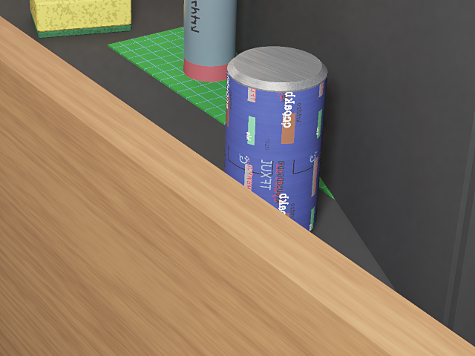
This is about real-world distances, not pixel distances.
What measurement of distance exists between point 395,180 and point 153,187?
368 mm

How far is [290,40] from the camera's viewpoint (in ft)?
2.91

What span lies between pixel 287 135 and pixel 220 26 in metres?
0.27

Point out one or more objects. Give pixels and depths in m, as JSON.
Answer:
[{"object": "sponge", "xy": [80, 17], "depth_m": 1.070}]

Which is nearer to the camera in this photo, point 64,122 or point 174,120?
point 64,122

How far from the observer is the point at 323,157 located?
2.746 ft

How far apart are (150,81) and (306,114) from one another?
0.984ft

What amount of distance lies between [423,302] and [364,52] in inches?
6.64

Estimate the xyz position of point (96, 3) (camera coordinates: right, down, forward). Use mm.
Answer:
(-134, -166, 1068)

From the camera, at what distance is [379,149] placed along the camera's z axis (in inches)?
28.61

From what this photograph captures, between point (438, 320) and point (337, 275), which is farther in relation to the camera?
point (438, 320)

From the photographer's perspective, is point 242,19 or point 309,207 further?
point 242,19

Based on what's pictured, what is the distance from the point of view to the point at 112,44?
41.69 inches

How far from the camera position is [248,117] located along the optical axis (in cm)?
72.5

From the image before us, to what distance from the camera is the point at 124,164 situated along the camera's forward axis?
37.2cm

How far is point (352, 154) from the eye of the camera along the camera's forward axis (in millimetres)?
778

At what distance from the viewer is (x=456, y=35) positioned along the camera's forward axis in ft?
1.97

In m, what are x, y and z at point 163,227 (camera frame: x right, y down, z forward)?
(-0.024, 0.016, 0.361)
